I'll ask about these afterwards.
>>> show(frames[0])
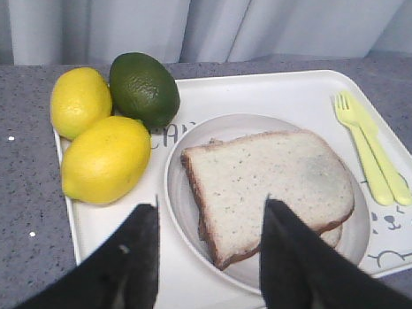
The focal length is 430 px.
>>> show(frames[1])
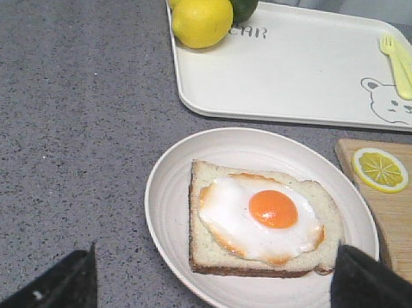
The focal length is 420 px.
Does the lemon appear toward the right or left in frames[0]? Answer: left
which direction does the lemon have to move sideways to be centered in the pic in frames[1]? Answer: left
